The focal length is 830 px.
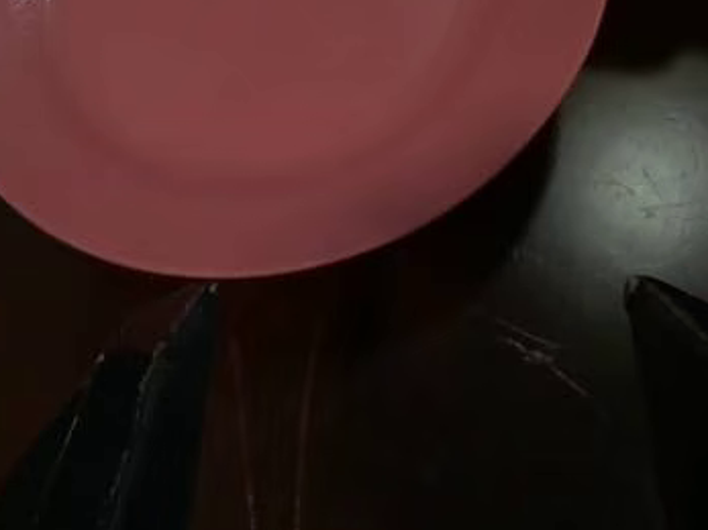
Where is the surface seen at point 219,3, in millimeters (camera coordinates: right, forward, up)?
(-41, 244, 79)

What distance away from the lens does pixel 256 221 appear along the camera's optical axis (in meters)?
0.203

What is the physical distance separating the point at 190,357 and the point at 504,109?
0.415ft

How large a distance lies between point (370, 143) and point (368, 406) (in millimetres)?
68

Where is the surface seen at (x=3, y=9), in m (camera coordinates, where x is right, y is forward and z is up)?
(-0.106, 0.243, 0.077)

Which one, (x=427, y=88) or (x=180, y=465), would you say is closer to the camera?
(x=180, y=465)

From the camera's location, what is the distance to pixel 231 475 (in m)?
0.207

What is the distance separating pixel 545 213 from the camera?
0.720 ft

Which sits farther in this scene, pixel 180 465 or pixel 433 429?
pixel 433 429

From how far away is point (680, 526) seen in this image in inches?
3.56

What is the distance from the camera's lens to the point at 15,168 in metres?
0.213

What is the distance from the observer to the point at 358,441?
0.675ft

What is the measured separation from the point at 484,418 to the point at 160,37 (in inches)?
5.64

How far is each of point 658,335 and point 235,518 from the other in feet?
0.440

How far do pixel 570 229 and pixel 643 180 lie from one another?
0.079ft

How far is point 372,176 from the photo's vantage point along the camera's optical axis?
0.673 feet

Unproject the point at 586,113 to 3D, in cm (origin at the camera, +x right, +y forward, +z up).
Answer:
(6.4, 22.8, 4.2)

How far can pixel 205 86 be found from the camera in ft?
0.769

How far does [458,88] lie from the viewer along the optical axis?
21.2 cm

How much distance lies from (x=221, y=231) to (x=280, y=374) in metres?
0.040
